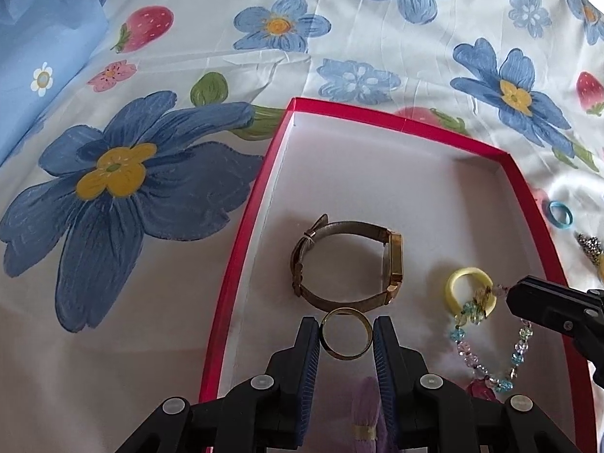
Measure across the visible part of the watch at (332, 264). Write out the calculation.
Real span ~ 6.2 cm
Edges: (291, 255), (402, 279)
Apparent span = sqrt((402 - 291)**2 + (279 - 255)**2) = 114 px
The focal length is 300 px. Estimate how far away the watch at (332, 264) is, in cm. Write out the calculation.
Distance = focal length * real span / apparent span = 300 * 6.2 / 114 = 16.3 cm
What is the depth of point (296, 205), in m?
0.199
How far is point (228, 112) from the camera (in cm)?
27.1
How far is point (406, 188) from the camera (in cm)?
23.1
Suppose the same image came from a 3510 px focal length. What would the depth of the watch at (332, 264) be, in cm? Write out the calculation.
Distance = focal length * real span / apparent span = 3510 * 6.2 / 114 = 190.9 cm
